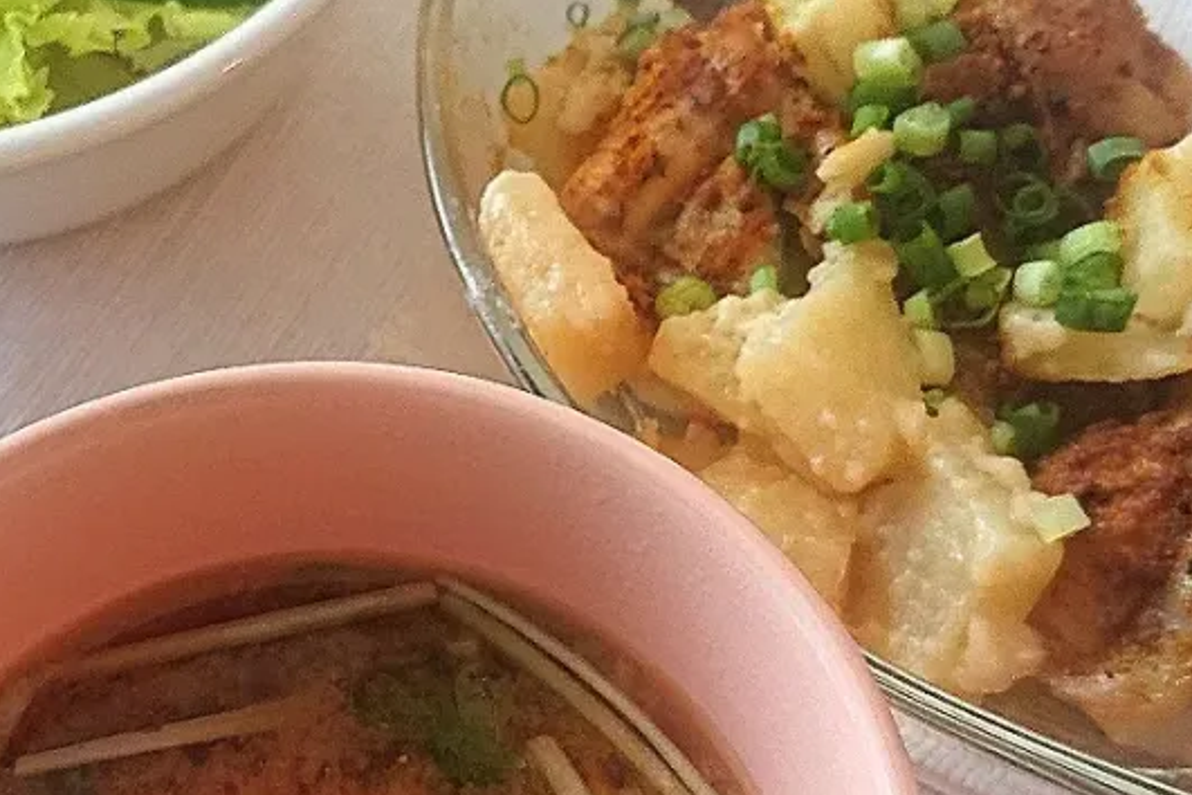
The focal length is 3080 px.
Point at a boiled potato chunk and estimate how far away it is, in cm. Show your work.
Position in the image: (952, 564)
Opposite edges: (952, 690), (955, 400)
Size in the image = sqrt((955 - 952)^2 + (690 - 400)^2) = 290 px
Physical size ≈ 3.3 cm
Depth = focal length * physical size / size in the image = 3080 * 3.3 / 290 = 35.0 cm
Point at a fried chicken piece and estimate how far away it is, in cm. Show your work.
Position in the image: (692, 158)
Opposite edges: (625, 286), (764, 10)
Size in the image = sqrt((764 - 625)^2 + (286 - 10)^2) = 309 px
Physical size ≈ 3.9 cm
Depth = focal length * physical size / size in the image = 3080 * 3.9 / 309 = 38.9 cm
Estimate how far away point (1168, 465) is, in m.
0.35
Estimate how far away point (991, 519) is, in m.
0.35
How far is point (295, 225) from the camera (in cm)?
41.6
